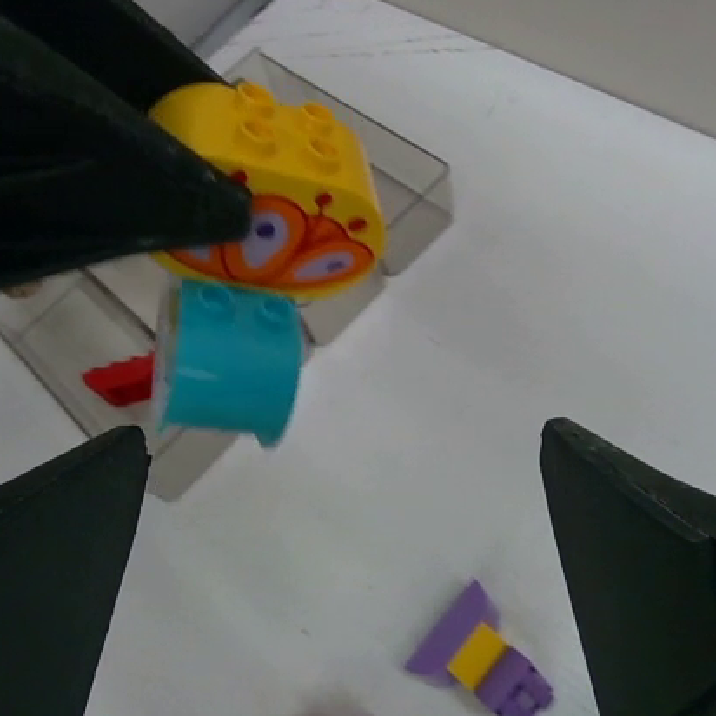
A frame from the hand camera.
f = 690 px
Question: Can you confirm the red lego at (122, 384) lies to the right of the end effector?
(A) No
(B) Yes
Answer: A

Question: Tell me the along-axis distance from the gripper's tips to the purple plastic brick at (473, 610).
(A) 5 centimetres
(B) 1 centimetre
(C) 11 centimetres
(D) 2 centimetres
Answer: A

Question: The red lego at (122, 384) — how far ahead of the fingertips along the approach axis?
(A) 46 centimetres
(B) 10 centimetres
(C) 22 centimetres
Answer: C

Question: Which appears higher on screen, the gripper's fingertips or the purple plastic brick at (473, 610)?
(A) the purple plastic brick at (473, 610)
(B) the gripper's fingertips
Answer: B

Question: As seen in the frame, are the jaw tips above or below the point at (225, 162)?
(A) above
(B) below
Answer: B

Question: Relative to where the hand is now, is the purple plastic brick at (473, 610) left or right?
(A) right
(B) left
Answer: A

